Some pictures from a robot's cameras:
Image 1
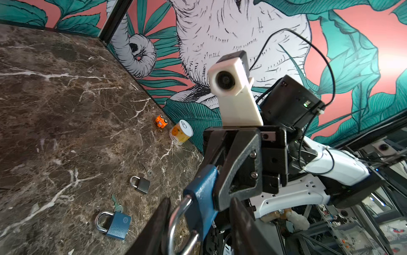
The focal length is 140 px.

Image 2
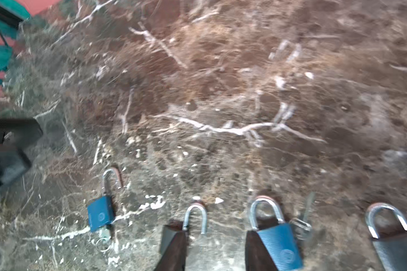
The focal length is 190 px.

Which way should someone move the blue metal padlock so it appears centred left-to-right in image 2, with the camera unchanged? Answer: Left.
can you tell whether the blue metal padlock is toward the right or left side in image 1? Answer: Left.
